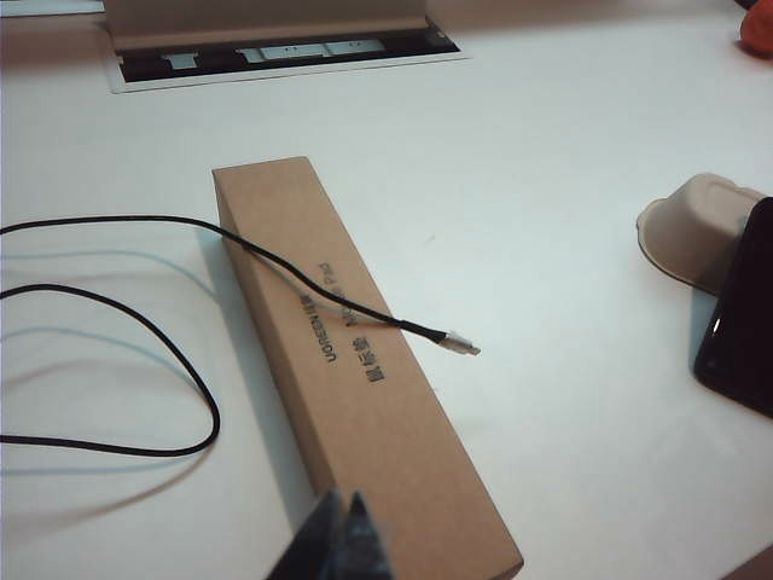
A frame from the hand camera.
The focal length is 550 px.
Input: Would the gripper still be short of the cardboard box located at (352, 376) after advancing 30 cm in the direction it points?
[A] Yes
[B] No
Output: B
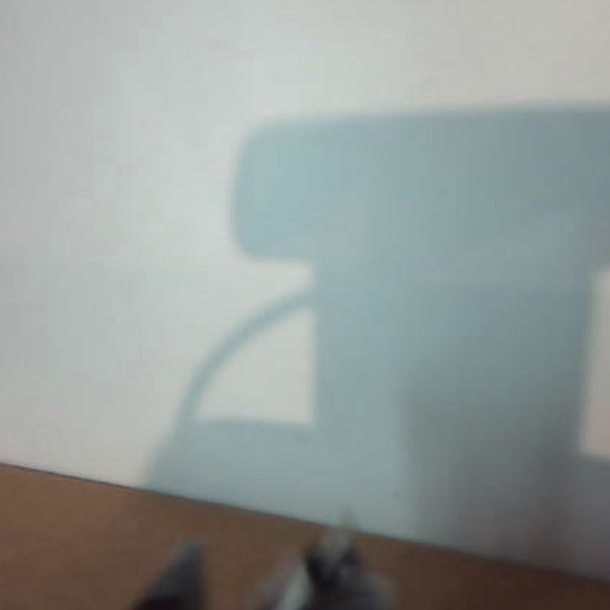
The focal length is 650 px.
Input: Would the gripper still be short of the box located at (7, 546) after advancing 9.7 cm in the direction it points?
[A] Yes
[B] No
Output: B
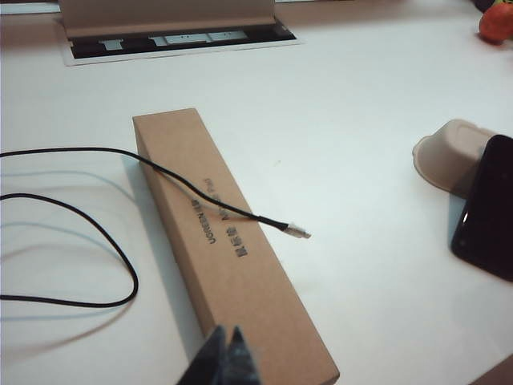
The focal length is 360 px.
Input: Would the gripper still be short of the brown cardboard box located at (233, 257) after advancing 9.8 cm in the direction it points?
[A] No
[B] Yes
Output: B
